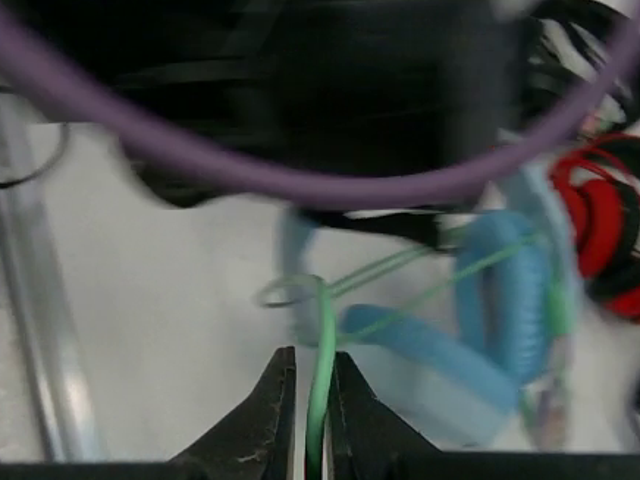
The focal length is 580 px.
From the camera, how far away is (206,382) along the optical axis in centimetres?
44.7

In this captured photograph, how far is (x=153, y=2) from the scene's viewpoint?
0.14 metres

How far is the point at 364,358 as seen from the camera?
0.34 metres

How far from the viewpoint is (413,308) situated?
491 mm

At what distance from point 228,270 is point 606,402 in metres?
0.34

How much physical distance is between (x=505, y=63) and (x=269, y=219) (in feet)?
1.26

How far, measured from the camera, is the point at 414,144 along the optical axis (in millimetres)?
144

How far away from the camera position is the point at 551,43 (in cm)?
60.3

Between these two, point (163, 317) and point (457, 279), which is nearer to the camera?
point (457, 279)

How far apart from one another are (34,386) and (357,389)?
15.53 inches

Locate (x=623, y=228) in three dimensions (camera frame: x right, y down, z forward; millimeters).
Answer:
(241, -9, 458)

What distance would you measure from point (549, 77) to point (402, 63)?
0.44m

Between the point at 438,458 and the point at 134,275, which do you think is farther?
the point at 134,275

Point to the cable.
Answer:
[325, 363]

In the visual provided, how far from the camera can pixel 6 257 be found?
46.2cm

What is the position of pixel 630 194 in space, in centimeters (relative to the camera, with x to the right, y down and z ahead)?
(25.2, -3.7, 46.9)

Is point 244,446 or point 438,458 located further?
point 244,446

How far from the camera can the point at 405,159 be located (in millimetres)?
147
